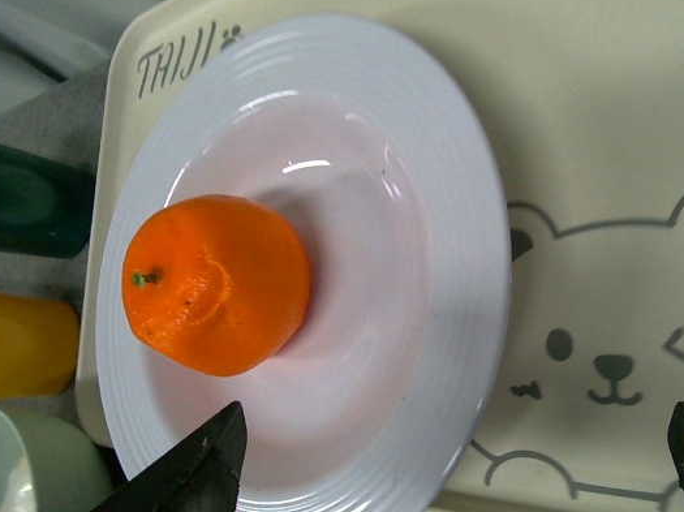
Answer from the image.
Q1. So how far away from us is the orange seen at (215, 270) in this picture? Tell me briefly.
A1. Roughly 7.2 inches.

Q2. Figure out the distance from the fingertips to the yellow cup seen at (30, 332). Tell me briefly.
A2. Looks like 12.7 inches.

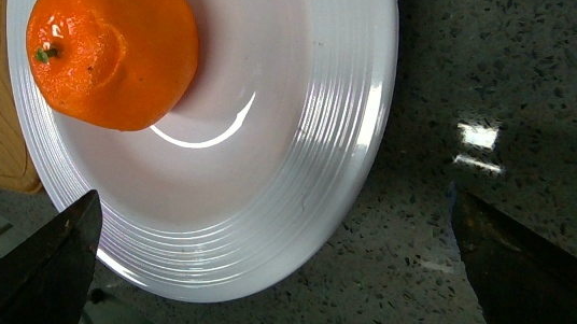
Q3. So how far away from us is the orange seen at (114, 40) in this picture? Tell me briefly.
A3. Roughly 6.2 inches.

